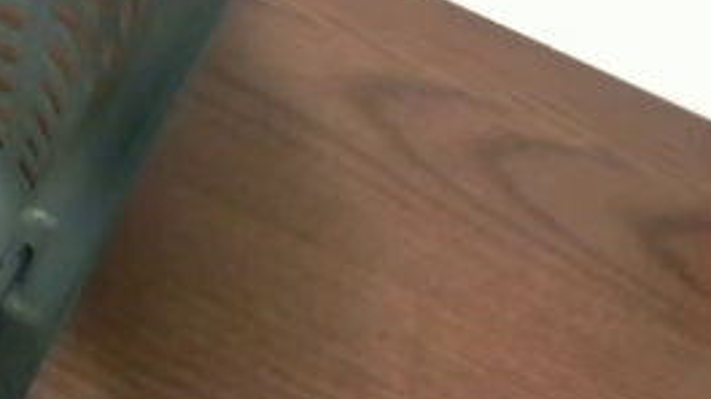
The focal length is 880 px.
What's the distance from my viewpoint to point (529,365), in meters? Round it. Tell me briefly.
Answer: The z-distance from the camera to point (529,365) is 0.52 meters.
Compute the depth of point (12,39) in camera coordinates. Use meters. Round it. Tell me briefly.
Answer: The distance between the lens and point (12,39) is 0.35 meters.
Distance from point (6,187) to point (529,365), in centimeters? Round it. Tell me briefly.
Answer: The distance of point (529,365) from point (6,187) is about 31 centimeters.
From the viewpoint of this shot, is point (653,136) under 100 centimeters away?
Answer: yes
